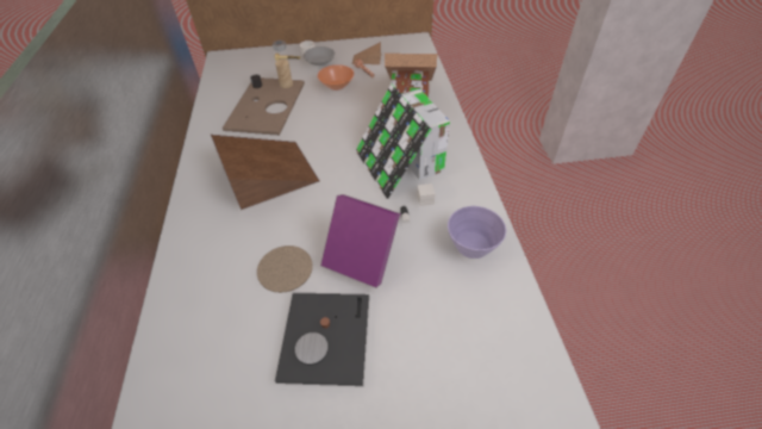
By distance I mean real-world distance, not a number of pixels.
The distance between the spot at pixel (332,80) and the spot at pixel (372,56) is 128mm.
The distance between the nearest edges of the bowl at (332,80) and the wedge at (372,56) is 70mm.
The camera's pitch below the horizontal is 48 degrees.
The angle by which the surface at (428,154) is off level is 90 degrees.
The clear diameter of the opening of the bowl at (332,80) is 87mm.
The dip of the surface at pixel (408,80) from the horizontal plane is 0 degrees.
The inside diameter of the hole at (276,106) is 53mm.
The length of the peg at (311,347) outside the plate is 6mm.
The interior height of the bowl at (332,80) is 29mm.
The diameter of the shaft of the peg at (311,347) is 46mm.
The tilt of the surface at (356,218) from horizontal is 52 degrees.
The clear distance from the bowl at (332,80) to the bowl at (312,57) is 45mm.
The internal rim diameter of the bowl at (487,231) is 92mm.
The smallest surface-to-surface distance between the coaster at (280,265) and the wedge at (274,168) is 120mm.
